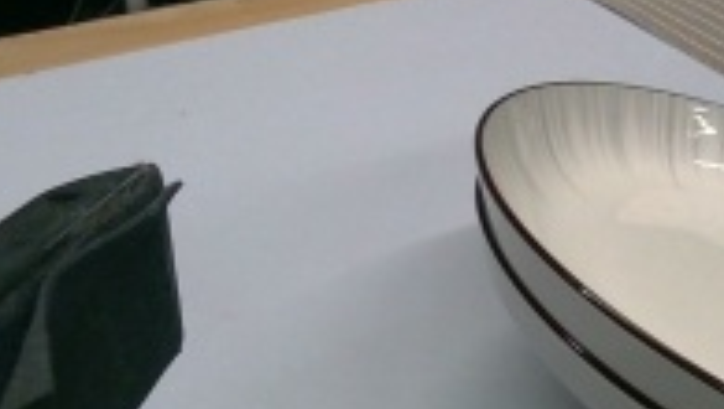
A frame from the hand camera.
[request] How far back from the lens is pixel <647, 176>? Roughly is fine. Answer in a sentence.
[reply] Pixel <647, 176> is at a depth of 266 mm.
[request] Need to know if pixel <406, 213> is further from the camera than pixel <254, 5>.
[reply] no
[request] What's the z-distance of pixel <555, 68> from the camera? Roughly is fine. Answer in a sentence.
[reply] The distance between the camera and pixel <555, 68> comes out to 399 mm.
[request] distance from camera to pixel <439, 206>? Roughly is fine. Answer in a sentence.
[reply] Pixel <439, 206> is at a depth of 314 mm.
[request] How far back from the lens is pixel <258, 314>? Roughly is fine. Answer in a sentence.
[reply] The camera is separated from pixel <258, 314> by 274 mm.
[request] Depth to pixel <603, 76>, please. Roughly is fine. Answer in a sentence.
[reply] Pixel <603, 76> has a depth from the camera of 389 mm.
